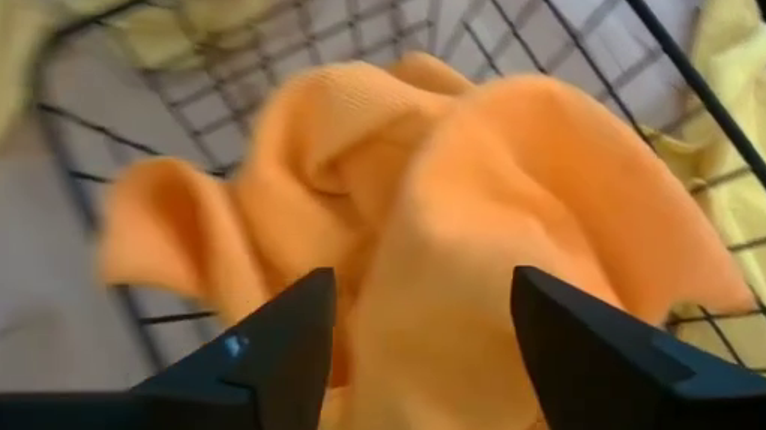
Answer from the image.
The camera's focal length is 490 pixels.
the orange towel at (x=420, y=180) distance along gripper axis: 8 cm.
the yellow microfiber towel at (x=738, y=47) side relative to gripper (left/right): Right.
the yellow microfiber towel at (x=738, y=47) camera depth: 29 cm.
Wrist camera up/down from the gripper's centerline toward the yellow microfiber towel at (x=738, y=47): Up.
